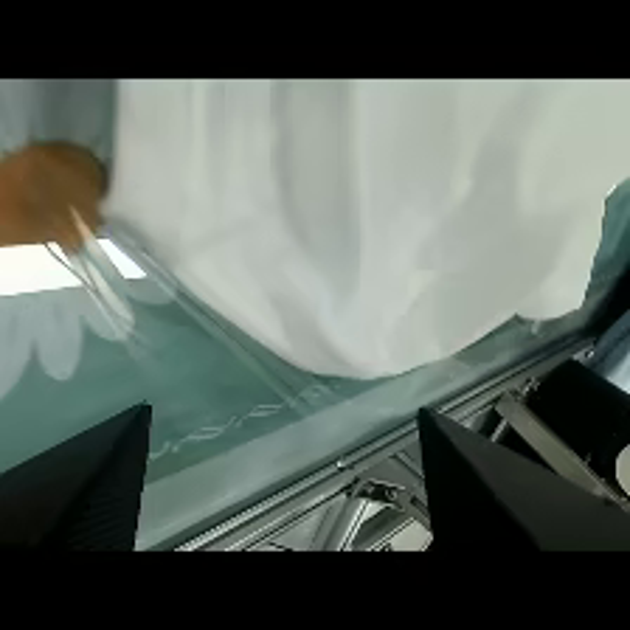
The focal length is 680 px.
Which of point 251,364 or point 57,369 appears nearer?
point 57,369

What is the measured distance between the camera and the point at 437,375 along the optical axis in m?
0.466

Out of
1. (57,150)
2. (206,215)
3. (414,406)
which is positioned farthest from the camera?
(414,406)

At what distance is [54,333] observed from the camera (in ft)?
0.659

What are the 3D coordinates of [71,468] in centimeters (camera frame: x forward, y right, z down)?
(8.9, -2.9, 1.9)

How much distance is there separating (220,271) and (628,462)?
1.670 feet

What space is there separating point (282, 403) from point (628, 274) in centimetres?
53.4

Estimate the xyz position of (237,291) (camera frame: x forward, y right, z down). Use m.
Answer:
(0.252, -0.021, -0.013)

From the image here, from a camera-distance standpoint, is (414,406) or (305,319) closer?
(305,319)

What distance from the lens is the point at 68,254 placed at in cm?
18.9

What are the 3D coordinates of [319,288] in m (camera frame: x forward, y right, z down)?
(0.290, 0.011, -0.016)

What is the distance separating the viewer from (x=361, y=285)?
0.316 meters

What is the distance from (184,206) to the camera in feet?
0.689

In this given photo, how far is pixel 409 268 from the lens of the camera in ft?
1.114

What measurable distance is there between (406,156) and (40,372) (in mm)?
169

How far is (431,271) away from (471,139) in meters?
0.074

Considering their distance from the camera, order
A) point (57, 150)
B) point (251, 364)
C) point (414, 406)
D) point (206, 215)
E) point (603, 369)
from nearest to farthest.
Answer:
point (57, 150) → point (206, 215) → point (251, 364) → point (414, 406) → point (603, 369)

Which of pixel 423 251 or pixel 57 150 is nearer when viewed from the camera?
pixel 57 150

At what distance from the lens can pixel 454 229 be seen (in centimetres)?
35.4

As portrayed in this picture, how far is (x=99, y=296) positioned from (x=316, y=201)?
0.092 metres

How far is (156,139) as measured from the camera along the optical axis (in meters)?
0.189

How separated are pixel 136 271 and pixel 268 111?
6.5 centimetres

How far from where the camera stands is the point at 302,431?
362 millimetres
